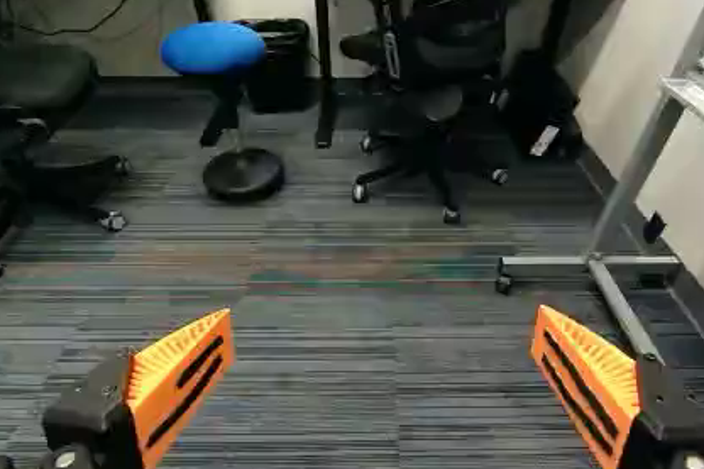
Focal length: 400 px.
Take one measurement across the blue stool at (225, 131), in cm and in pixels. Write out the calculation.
True size ≈ 61.2 cm
Edge pixels: (208, 22), (236, 201)
Size in the image = √((236 − 208)² + (201 − 22)²) = 181 px
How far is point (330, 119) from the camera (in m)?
2.030
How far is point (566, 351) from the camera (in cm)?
15.3
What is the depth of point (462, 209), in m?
1.579
